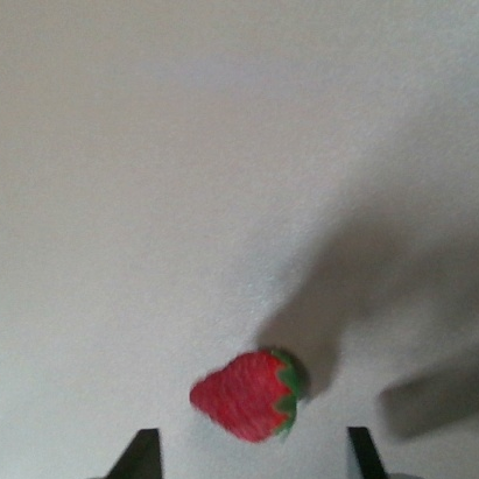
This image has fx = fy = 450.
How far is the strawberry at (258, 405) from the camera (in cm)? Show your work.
Actual size ≈ 3.0 cm
Opposite edges: (231, 361), (276, 433)
Size in pixels = √((276 - 231)² + (433 - 361)²) = 85 px
Depth = focal length × actual size / size in pixels = 450 × 3.0 / 85 = 15.9 cm
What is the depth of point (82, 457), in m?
0.252
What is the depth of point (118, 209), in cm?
17.9
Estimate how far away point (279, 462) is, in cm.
18.7
